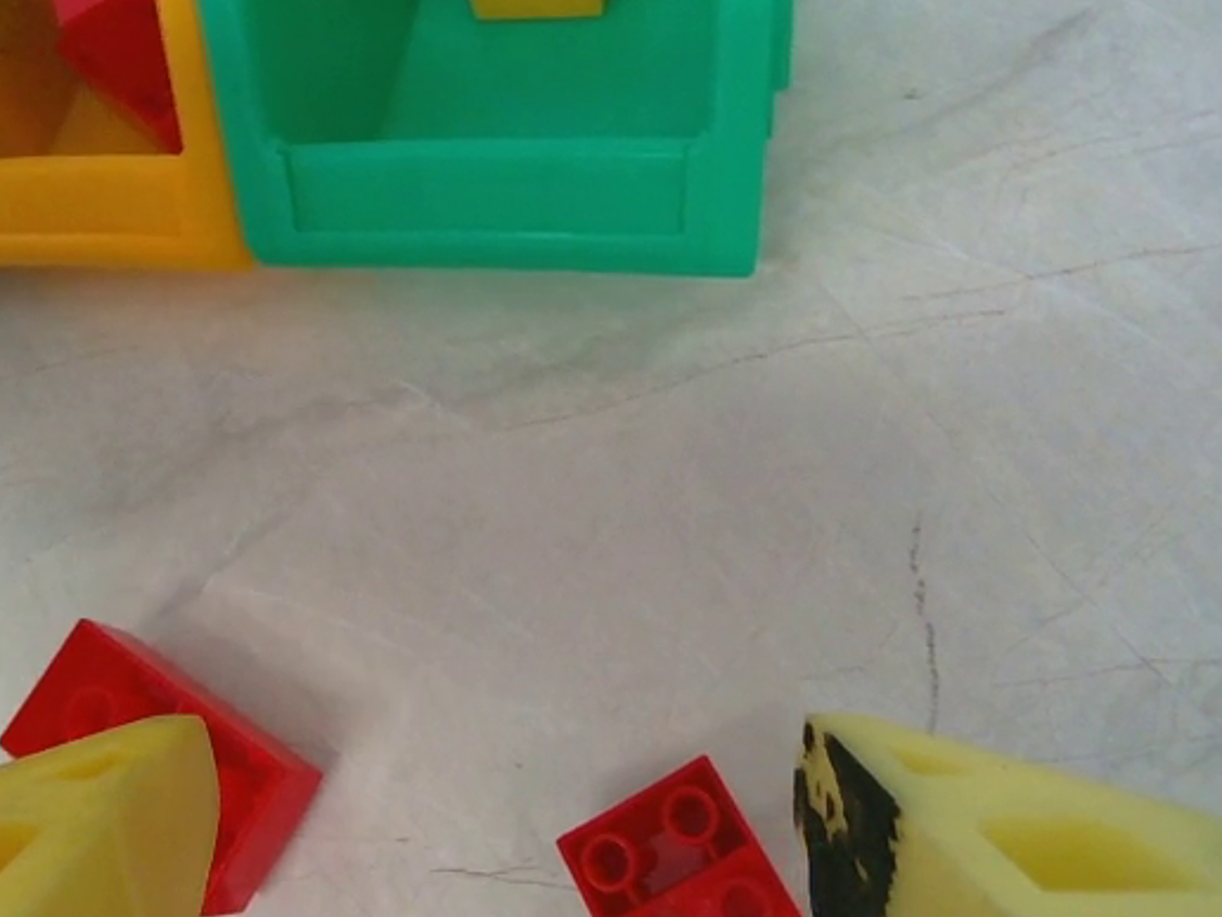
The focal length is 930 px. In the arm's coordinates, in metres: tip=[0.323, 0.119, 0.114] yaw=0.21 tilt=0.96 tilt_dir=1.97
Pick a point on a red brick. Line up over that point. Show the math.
Red brick: pixel (690, 885)
Going straight down, the gripper lands at: (624, 817)
Error right in the picture ≈ 0.011 m
Error up in the picture ≈ -0.012 m
Picture right, in the arm's axes = (cos(yaw), sin(yaw)) = (cos(0.21), sin(0.21)) = (0.978, 0.208)
Picture up, in the arm's axes = (-sin(yaw), cos(yaw)) = (-0.208, 0.978)
Move = error right × picture right + error up × picture up = 0.011 × (0.978, 0.208) + (-0.012) × (-0.208, 0.978) = (0.013, -0.009) m
Target = tip + move = (0.323, 0.119) + (0.013, -0.009) = (0.336, 0.110) m
Distance to move = √(0.013² + (-0.009)²) = 0.016 m
Lined up to begin with (within 0.02 m)? 0.016 < 0.02, so yes
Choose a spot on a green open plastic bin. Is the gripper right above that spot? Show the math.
Green open plastic bin: pixel (489, 216)
Going straight down, the gripper lands at: (624, 817)
Error right in the picture ≈ -0.018 m
Error up in the picture ≈ 0.121 m
Picture right, in the arm's axes = (cos(yaw), sin(yaw)) = (cos(0.21), sin(0.21)) = (0.978, 0.208)
Picture up, in the arm's axes = (-sin(yaw), cos(yaw)) = (-0.208, 0.978)
Move = error right × picture right + error up × picture up = -0.018 × (0.978, 0.208) + 0.121 × (-0.208, 0.978) = (-0.043, 0.115) m
Target = tip + move = (0.323, 0.119) + (-0.043, 0.115) = (0.280, 0.234) m
Distance to move = √((-0.043)² + 0.115²) = 0.123 m
Lined up (within 0.02 m)? 0.123 ≥ 0.02, so no
